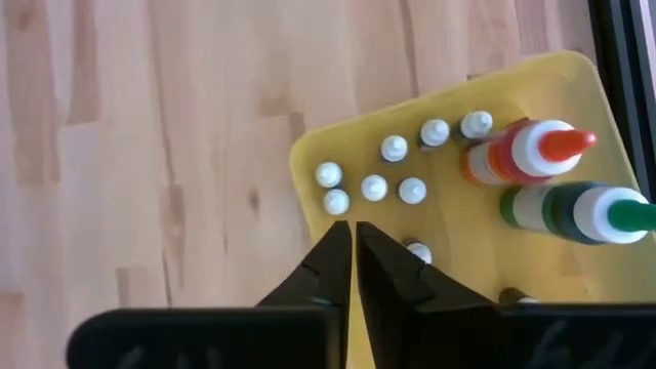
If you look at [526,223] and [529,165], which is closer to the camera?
[529,165]

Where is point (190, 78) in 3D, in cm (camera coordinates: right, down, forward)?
(-11.5, -8.8, 28.4)

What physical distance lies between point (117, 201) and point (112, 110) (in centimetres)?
8.0

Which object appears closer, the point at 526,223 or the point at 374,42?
the point at 526,223

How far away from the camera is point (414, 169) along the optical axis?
10.32 inches

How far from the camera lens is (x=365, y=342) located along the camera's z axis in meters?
0.261

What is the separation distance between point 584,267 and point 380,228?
15.4cm

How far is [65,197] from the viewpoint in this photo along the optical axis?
0.290 m

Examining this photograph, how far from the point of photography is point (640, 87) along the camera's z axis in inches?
9.31

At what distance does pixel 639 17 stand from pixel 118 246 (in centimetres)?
44.2

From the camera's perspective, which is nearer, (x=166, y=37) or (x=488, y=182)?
(x=488, y=182)

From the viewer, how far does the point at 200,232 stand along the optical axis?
27.8cm

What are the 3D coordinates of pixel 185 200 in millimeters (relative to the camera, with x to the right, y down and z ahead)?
(-118, 15, 280)

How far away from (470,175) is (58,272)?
0.351 m

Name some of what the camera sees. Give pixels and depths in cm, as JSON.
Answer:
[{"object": "small food coloring", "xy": [374, 189], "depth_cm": 22.6}]

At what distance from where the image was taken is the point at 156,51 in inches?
11.32

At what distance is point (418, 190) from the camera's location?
22.2cm

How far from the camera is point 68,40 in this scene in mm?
296
